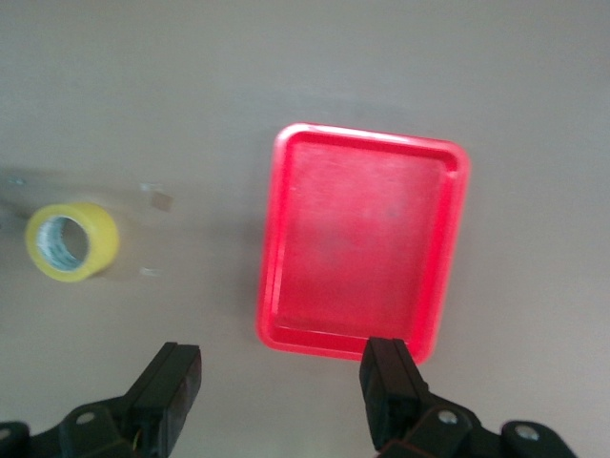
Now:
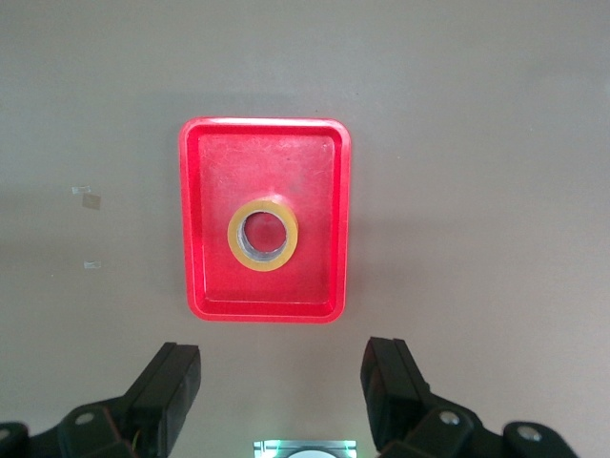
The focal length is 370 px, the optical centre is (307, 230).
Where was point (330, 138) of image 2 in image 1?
[441, 163]
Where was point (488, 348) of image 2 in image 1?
[581, 415]
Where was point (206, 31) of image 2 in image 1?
[321, 27]
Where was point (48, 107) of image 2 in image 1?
[129, 92]
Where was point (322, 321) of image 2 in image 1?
hidden
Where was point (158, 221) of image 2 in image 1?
[233, 232]
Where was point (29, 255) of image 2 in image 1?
[82, 253]
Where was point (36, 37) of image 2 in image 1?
[130, 15]
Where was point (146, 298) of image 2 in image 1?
[205, 315]
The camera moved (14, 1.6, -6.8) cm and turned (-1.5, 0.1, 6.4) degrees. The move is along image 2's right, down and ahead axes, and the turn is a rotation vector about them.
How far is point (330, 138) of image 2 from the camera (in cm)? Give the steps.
In image 1: (441, 163)
Lens distortion: small
Without the rotation = (441, 163) rotated by (1.5, -0.1, -6.4) degrees = (432, 138)
Parallax in x = 432 - 330 = 102 px
Pixels from centre = 432 - 307 = 125 px
Depth = (focal length · move right - pixels from centre · move ahead) / parallax = (370 · 14 - 125 · (-6.8)) / 102 = (5180 - (-850)) / 102 = 6030 / 102 = 59.1 cm
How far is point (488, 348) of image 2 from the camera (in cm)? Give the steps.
In image 1: (581, 415)
Lens distortion: small
Without the rotation = (581, 415) rotated by (1.5, -0.1, -6.4) degrees = (595, 372)
Parallax in x = 595 - 488 = 107 px
Pixels from centre = 595 - 307 = 288 px
Depth = (focal length · move right - pixels from centre · move ahead) / parallax = (370 · 14 - 288 · (-6.8)) / 107 = (5180 - (-1958.4)) / 107 = 7138.4 / 107 = 66.7 cm
